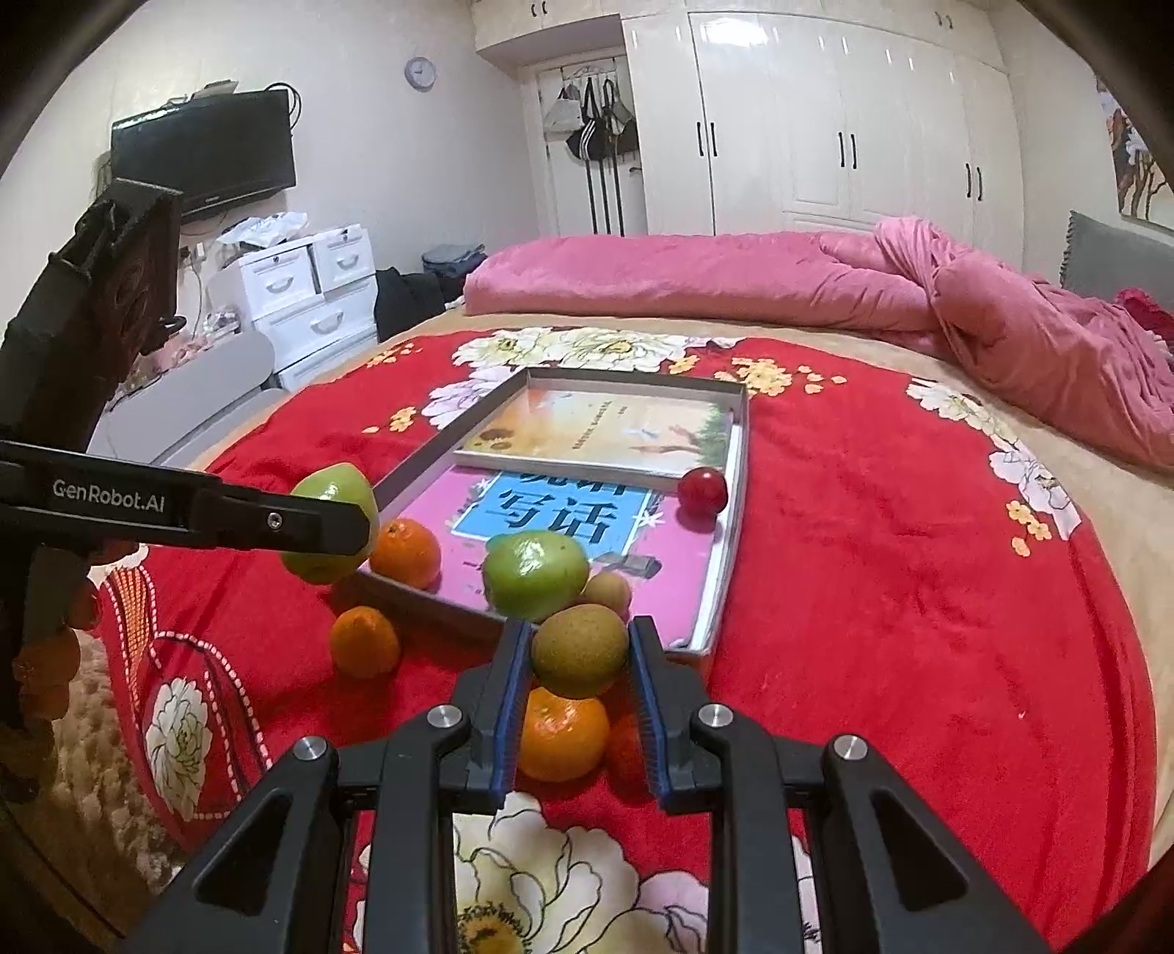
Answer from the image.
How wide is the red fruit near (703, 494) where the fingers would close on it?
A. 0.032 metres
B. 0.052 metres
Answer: A
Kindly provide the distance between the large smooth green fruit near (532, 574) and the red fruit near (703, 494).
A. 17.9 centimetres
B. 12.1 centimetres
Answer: B
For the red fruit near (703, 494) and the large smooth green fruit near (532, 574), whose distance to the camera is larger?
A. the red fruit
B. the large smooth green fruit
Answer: A
